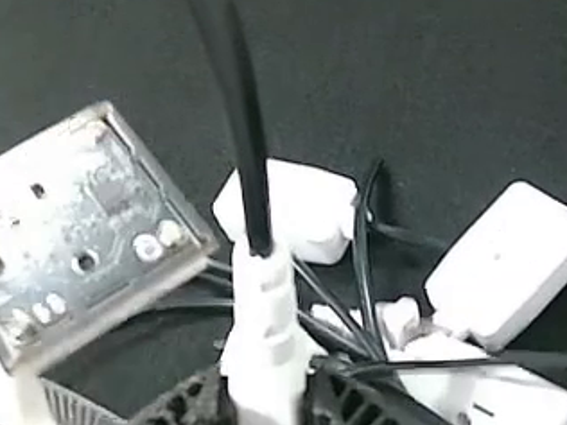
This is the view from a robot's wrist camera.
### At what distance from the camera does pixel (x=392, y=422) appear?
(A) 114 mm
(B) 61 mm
A

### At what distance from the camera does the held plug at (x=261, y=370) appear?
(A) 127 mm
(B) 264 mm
A

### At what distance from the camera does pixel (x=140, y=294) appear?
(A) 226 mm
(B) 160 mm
B

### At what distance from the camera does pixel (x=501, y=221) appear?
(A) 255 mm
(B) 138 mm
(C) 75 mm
A

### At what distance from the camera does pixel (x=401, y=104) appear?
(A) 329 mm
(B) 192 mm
A

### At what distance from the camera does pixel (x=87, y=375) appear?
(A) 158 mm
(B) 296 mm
B

